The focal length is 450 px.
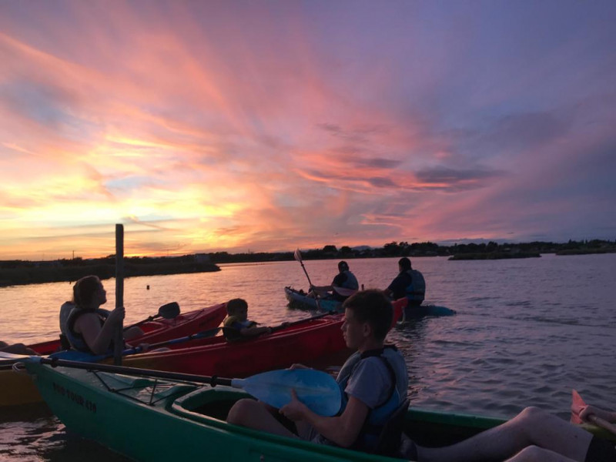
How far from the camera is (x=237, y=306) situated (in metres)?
6.90

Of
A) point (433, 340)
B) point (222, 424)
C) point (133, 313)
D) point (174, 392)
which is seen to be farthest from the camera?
point (133, 313)

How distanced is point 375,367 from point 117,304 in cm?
388

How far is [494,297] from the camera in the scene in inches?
837

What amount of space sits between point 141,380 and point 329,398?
2491mm

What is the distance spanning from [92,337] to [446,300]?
703 inches

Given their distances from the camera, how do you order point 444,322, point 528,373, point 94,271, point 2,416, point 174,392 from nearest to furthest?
point 174,392, point 2,416, point 528,373, point 444,322, point 94,271

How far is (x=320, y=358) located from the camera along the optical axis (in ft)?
29.3

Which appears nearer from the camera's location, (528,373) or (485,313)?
(528,373)

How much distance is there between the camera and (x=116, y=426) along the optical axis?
4188mm

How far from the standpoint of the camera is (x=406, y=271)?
535 inches

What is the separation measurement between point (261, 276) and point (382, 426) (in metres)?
59.3

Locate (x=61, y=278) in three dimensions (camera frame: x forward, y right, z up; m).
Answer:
(52.16, -28.91, -5.55)

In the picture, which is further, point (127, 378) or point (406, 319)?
point (406, 319)

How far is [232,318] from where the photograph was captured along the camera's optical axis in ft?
23.1

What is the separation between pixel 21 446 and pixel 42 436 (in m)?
0.25

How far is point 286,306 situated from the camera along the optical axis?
2097cm

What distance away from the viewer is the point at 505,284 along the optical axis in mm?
29703

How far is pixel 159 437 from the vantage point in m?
3.70

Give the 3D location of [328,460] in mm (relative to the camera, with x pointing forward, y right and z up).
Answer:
(2594, 119, -1334)

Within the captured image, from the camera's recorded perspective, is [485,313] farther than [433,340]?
Yes

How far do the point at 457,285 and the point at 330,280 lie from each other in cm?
1732

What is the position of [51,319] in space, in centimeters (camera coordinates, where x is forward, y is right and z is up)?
(1764, -1017, -352)
